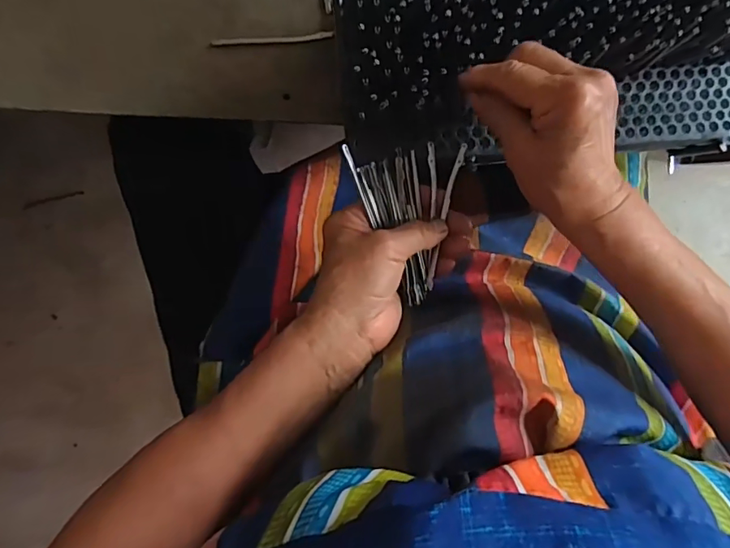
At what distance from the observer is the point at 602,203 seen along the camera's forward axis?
11.00 inches

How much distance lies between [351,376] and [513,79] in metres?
0.207

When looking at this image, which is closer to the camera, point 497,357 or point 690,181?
point 497,357

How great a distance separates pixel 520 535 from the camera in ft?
0.540

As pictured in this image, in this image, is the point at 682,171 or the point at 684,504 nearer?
the point at 684,504

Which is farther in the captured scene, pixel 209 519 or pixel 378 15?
pixel 378 15

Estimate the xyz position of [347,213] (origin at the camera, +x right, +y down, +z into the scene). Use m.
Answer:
(-0.010, -0.043, 0.342)

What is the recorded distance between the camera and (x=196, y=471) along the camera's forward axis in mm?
294

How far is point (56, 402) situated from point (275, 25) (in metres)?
0.863

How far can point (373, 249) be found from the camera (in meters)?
0.311

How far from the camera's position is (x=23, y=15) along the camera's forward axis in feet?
1.448

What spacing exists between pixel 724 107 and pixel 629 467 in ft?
1.071

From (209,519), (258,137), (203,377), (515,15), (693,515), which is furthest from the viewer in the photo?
(258,137)

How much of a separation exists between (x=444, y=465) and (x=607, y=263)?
0.153 m

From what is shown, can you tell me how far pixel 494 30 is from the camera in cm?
31.6

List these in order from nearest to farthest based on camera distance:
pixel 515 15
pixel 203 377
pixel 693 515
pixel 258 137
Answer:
1. pixel 693 515
2. pixel 515 15
3. pixel 203 377
4. pixel 258 137

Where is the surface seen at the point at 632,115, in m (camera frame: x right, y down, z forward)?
(0.215, -0.127, 0.364)

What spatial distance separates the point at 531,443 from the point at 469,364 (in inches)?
2.09

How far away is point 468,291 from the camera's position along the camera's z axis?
0.382 meters

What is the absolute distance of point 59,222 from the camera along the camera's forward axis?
3.140 ft

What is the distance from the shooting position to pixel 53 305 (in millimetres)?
967

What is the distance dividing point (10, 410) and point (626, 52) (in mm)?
1112

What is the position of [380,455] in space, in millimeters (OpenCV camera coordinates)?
(10, 93, 260)
